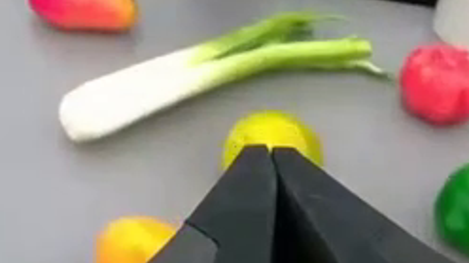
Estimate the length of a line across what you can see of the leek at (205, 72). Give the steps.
Physical span ~ 29.6 cm
Edge pixels: (58, 105), (361, 38)
Span in the image = sqrt((361 - 58)**2 + (105 - 38)**2) = 310 px
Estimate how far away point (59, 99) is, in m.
0.557
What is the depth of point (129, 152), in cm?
51.1
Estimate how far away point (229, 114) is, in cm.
55.8
